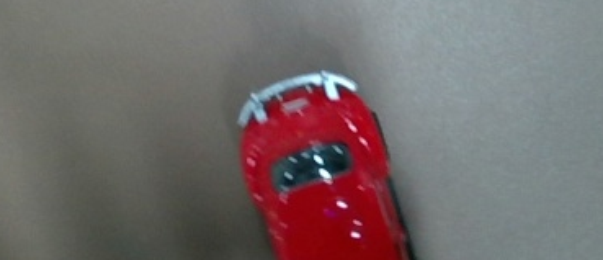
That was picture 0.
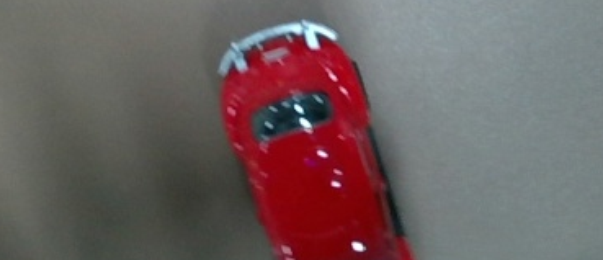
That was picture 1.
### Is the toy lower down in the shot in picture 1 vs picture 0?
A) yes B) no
B) no

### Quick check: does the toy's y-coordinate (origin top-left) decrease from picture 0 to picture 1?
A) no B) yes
B) yes

